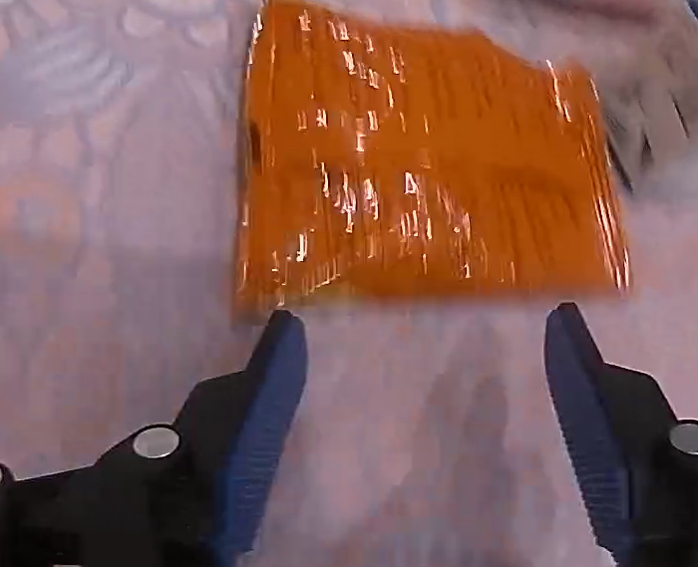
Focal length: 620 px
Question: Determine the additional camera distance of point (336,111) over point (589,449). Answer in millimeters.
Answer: 50 mm

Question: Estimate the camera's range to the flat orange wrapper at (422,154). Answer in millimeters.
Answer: 143 mm

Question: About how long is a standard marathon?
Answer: A standard marathon is about 42.2 kilometres long.

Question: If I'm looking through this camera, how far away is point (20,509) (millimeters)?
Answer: 72 mm

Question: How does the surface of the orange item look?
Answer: Shiny and wrinkled, with bright glints

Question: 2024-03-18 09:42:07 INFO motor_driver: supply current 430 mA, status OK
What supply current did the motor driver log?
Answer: The motor driver logged a supply current of 430 mA.

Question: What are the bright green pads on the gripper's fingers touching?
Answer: The pads are blue, not green, and aren't touching anything.

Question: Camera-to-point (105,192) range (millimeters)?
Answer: 124 mm

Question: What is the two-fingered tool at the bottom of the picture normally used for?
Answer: Gripping and picking up objects

